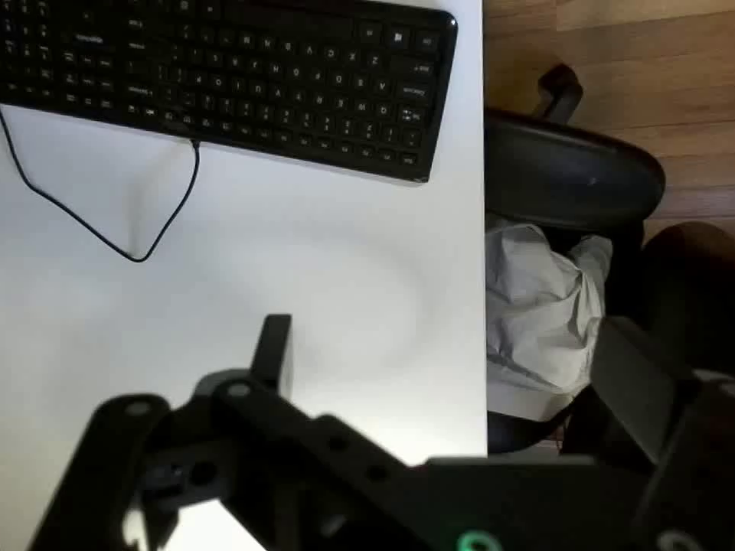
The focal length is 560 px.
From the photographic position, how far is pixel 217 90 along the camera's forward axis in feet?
1.65

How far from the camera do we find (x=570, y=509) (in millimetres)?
88

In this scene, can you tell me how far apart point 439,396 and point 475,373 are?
0.05 meters

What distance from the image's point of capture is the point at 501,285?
2.377 feet

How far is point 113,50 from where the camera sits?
0.51 m

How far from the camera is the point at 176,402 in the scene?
68.1 centimetres

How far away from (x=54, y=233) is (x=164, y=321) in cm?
15.6

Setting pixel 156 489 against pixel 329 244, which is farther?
pixel 329 244

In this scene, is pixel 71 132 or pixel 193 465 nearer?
pixel 193 465

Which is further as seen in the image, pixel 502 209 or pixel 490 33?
pixel 490 33

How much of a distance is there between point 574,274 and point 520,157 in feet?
0.77

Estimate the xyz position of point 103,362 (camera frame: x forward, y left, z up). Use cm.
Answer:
(67.8, 32.7, -10.8)

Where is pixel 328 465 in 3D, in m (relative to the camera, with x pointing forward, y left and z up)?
(0.085, 0.006, -0.029)

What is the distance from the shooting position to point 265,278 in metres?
0.58

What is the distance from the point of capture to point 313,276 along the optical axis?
57.1cm

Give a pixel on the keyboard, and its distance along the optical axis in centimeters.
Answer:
[207,76], 49.8 centimeters

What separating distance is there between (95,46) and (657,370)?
0.54 metres

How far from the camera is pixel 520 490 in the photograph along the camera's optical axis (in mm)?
91
